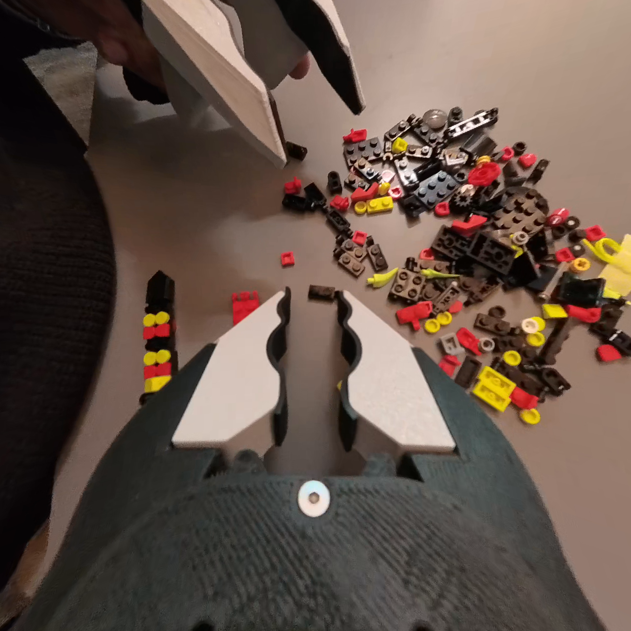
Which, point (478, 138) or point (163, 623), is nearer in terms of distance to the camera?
point (163, 623)

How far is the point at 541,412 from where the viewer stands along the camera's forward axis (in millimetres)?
137

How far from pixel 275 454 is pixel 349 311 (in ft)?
0.317

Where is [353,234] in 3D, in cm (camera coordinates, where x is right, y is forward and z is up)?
(2.5, 17.1, 5.2)

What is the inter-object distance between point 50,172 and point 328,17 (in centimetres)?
20.7

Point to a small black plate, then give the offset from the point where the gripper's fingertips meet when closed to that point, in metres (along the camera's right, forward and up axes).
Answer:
[321, 292], offset (0.004, 0.010, -0.001)

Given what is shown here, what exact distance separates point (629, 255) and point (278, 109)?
0.238 m

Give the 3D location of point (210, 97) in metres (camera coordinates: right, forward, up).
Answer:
(-0.042, 0.105, 0.087)

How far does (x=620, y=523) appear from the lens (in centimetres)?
12.3

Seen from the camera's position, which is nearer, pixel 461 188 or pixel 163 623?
pixel 163 623

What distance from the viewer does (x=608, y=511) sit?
125 mm

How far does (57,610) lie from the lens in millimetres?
40

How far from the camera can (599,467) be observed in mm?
129

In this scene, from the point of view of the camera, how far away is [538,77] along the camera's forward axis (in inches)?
6.94

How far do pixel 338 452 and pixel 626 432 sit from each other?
0.142 metres

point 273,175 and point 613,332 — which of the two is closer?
point 613,332

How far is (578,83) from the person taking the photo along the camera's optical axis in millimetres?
172

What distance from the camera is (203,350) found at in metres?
0.090
